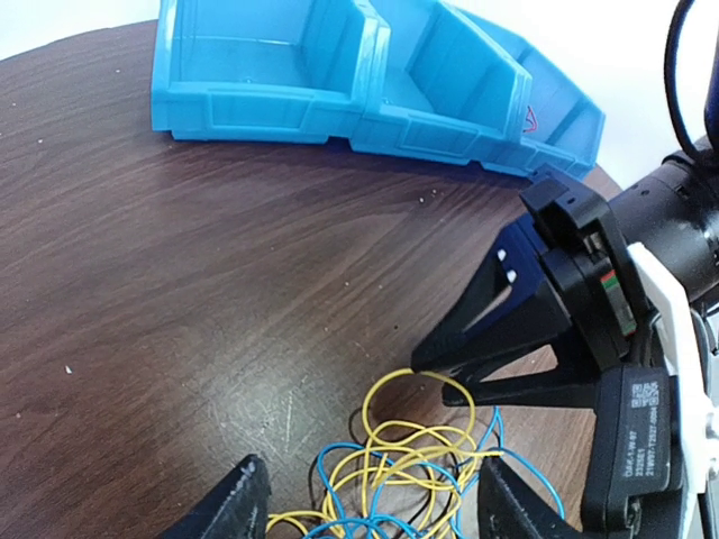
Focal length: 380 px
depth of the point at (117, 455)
approx. 13.8 cm
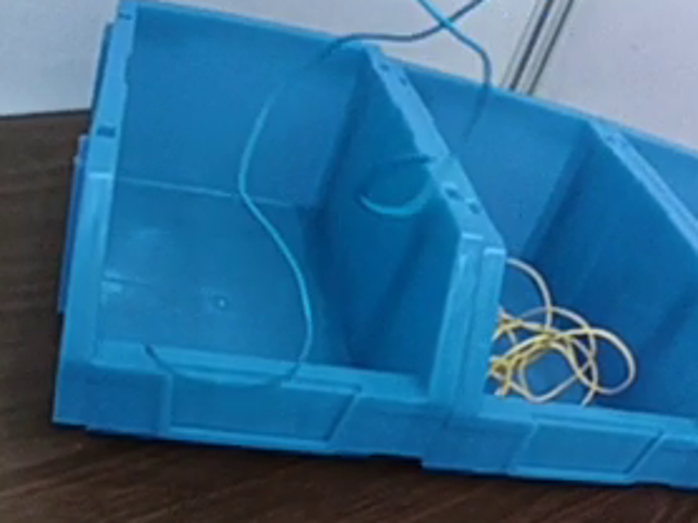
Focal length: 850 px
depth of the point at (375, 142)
approx. 43.2 cm
